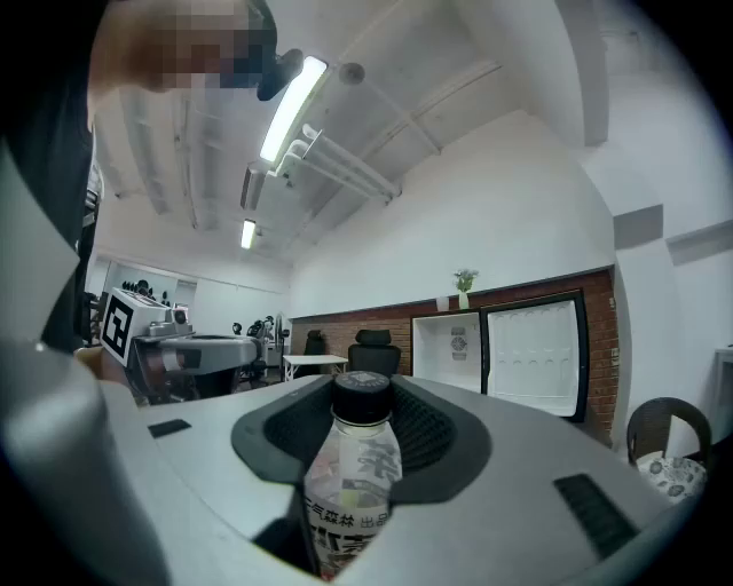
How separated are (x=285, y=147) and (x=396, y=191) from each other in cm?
140.7

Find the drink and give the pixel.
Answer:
(349, 482)

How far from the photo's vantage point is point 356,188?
193.1 cm

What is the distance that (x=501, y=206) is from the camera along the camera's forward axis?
109.2cm

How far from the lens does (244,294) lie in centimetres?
409.4

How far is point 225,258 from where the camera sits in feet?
12.73

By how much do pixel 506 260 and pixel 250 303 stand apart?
520.7cm

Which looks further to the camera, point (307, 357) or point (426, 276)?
point (307, 357)

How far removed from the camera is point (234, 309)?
3.86 metres

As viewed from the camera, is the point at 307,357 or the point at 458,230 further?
the point at 307,357

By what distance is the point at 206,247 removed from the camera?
140.39 inches

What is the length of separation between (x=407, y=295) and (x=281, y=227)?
319.9cm

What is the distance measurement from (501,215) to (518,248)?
312 millimetres

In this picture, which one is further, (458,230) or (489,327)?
(458,230)

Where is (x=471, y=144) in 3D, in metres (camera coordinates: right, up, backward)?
(1.093, 1.504, -1.307)

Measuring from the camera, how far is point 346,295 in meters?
2.52

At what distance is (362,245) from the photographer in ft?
7.97

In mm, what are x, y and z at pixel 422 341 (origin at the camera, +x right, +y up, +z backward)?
(344, -318, -1005)
